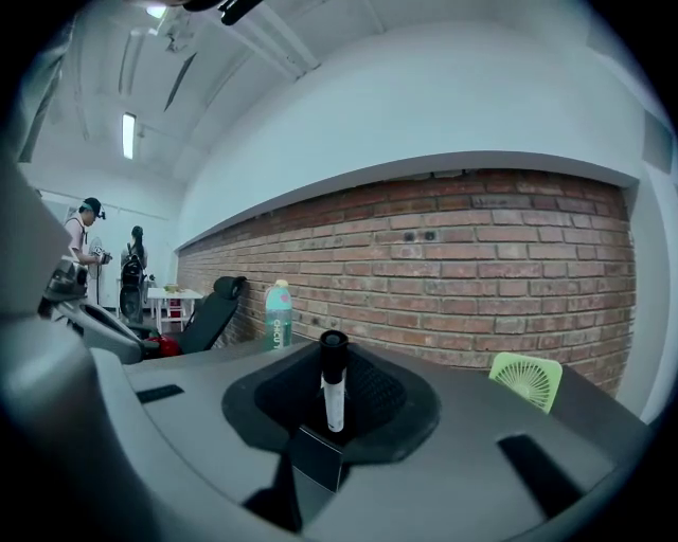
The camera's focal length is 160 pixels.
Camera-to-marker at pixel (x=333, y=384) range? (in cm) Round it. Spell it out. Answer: Eleven centimetres.
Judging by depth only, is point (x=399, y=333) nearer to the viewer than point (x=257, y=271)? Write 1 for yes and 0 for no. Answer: 1
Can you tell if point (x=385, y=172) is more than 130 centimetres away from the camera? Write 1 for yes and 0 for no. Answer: 0
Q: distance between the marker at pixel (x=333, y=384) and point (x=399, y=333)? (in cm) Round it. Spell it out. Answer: Fifty centimetres.
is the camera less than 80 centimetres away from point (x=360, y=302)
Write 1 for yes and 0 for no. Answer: 1
